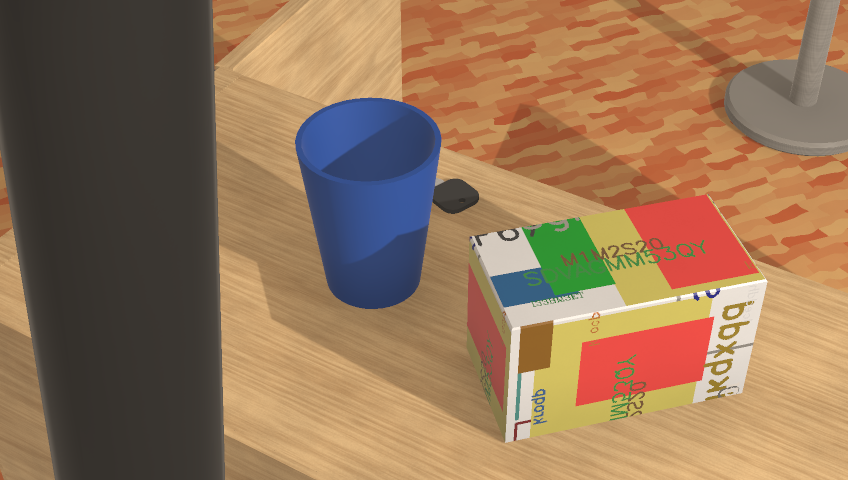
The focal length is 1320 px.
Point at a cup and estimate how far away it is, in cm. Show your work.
Pixel: (370, 214)
Endpoints: (358, 98), (405, 299)
Apparent size = sqrt((405 - 358)^2 + (299 - 98)^2) = 206 px
Actual size ≈ 10.5 cm
Distance from the camera = focal length * actual size / apparent size = 1320 * 10.5 / 206 = 67.3 cm
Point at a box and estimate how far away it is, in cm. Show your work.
Pixel: (610, 315)
Endpoints: (467, 343), (765, 289)
Apparent size = sqrt((765 - 467)^2 + (343 - 289)^2) = 303 px
Actual size ≈ 14.4 cm
Distance from the camera = focal length * actual size / apparent size = 1320 * 14.4 / 303 = 62.7 cm
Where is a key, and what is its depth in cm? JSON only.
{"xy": [454, 195], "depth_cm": 74.2}
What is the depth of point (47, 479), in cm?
75.3
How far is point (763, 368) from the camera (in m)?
0.645
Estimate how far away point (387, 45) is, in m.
1.041
